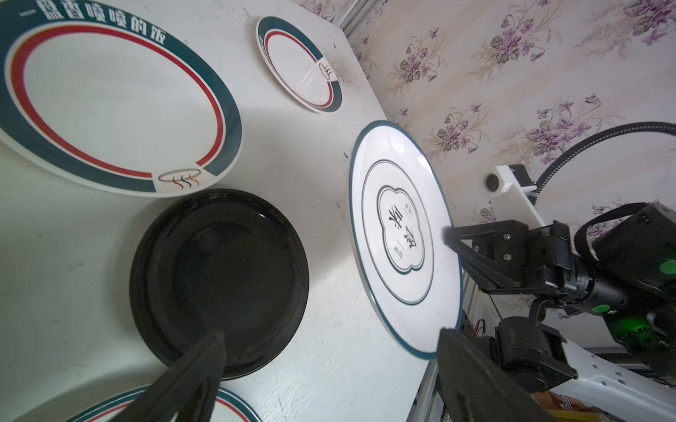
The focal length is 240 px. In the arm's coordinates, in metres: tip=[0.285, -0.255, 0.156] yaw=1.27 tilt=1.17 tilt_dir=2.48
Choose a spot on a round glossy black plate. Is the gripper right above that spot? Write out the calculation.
Round glossy black plate: at (219, 281)
Where the gripper would land: (213, 360)
Offset right in the picture ≈ -0.010 m, ignoring height (the point only appears right of the landing spot because of the viewpoint)
Offset up in the picture ≈ 0.055 m
Picture right, in the arm's axes = (cos(yaw), sin(yaw)) = (cos(1.27), sin(1.27)) = (0.296, 0.955)
Picture up, in the arm's axes = (-sin(yaw), cos(yaw)) = (-0.955, 0.296)
Move = offset right × picture right + offset up × picture up = -0.010 × (0.296, 0.955) + 0.055 × (-0.955, 0.296) = (-0.055, 0.007) m
Target = tip + move = (0.285, -0.255) + (-0.055, 0.007) = (0.230, -0.248) m
Length of the move = √((-0.055)² + 0.007²) = 0.055 m
Lined up (within 0.02 m)? 0.055 ≥ 0.02, so no
